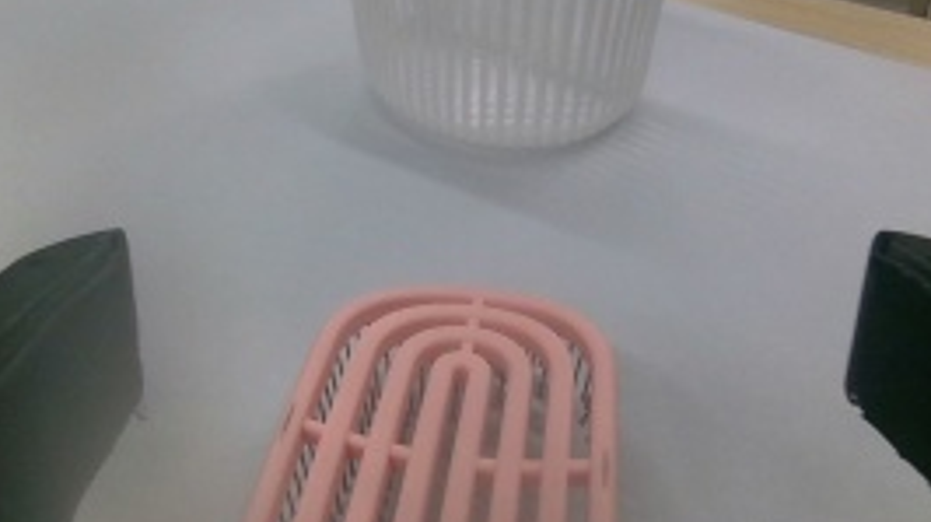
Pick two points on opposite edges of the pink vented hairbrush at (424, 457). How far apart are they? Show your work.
True size: about 7.1 cm
Endpoints: (271, 457), (614, 457)
Size in pixels = 614 - 271 = 343 px
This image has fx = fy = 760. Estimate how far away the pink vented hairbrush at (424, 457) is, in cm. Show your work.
Depth = focal length * true size / size in pixels = 760 * 7.1 / 343 = 15.7 cm
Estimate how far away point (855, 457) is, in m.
0.191
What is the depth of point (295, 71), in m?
0.363
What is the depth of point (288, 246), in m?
0.265
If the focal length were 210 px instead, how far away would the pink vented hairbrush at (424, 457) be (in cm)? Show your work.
Depth = focal length * true size / size in pixels = 210 * 7.1 / 343 = 4.3 cm
